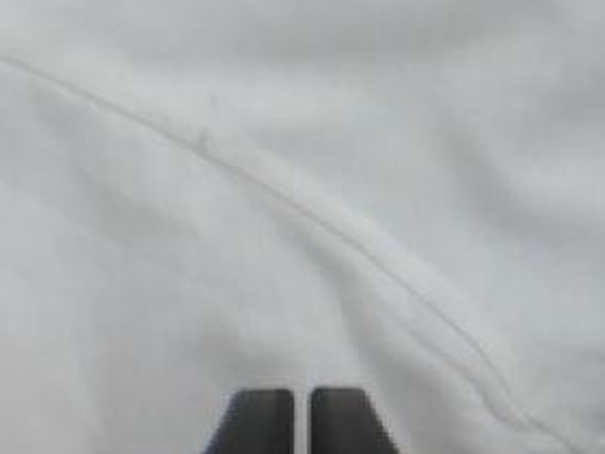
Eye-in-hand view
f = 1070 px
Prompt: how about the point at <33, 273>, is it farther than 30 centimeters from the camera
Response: Nope.

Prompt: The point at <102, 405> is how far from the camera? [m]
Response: 0.225 meters.

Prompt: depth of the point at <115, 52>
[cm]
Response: 22.4 centimeters.

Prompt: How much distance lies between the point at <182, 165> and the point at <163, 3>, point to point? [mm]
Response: 35 millimeters.

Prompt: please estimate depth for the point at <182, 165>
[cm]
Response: 22.2 centimeters.

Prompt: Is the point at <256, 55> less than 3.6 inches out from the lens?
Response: Nope.

